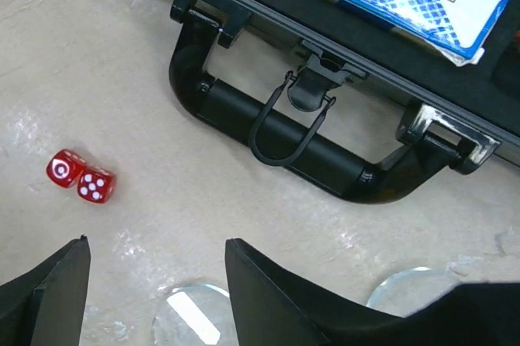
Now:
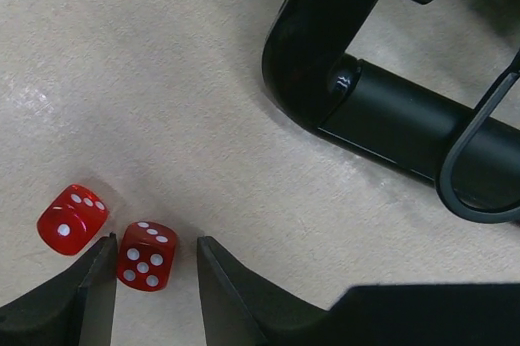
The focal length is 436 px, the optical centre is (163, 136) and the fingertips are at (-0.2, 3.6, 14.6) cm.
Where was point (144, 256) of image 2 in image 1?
[93, 180]
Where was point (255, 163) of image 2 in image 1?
[168, 136]
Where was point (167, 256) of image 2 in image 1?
[107, 181]
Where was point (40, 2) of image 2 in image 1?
[60, 38]
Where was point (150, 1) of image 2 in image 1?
[119, 43]
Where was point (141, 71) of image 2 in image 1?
[110, 80]
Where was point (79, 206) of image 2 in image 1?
[69, 159]
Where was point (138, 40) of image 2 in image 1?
[110, 63]
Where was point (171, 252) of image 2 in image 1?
[110, 180]
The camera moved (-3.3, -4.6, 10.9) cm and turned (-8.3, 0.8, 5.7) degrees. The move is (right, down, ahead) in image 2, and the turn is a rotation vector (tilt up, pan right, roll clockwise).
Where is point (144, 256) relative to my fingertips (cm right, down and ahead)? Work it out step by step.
Match in image 1: (93, 180)
Lens distortion: small
Without the rotation = (93, 180) rotated by (8.3, -0.8, -5.7) degrees = (89, 124)
Disparity in y = 124 − 256 = -132 px
Pixels from centre = 124 − 136 = -12 px
Depth = (focal length × move down − pixels from centre × move ahead) ÷ disparity = (436 × (-4.6) − (-12) × 10.9) ÷ (-132) = (-2005.6 − (-130.8)) ÷ (-132) = -1874.8 ÷ (-132) = 14.2 cm
Right of the camera = (x − centre x) × depth ÷ focal length = (144 − 163) × 14.2 ÷ 436 = -0.6 cm
Down from the camera = (y − centre y) × depth ÷ focal length = (256 − 136) × 14.2 ÷ 436 = 3.9 cm
Offset = (right, down, depth) − fingertips = (-0.6, 3.9, 14.2) − (-0.2, 3.6, 14.6) = (-0.4, 0.3, -0.4) cm
Between the fingers? yes
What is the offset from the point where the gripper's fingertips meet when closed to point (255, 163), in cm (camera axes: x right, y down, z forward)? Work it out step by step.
Match in image 1: (168, 136)
Lens distortion: small
Without the rotation = (168, 136) rotated by (8.3, -0.8, -5.7) degrees = (159, 72)
Disparity in x = 159 − 255 = -96 px
Pixels from centre = 159 − 163 = -4 px
Depth = (focal length × move right − pixels from centre × move ahead) ÷ disparity = (436 × (-3.3) − (-4) × 10.9) ÷ (-96) = (-1438.8 − (-43.6)) ÷ (-96) = -1395.2 ÷ (-96) = 14.5 cm
Right of the camera = (x − centre x) × depth ÷ focal length = (255 − 163) × 14.5 ÷ 436 = 3.1 cm
Down from the camera = (y − centre y) × depth ÷ focal length = (163 − 136) × 14.5 ÷ 436 = 0.9 cm
Offset = (right, down, depth) − fingertips = (3.1, 0.9, 14.5) − (-0.2, 3.6, 14.6) = (3.3, -2.7, -0.1) cm
Between the fingers? no
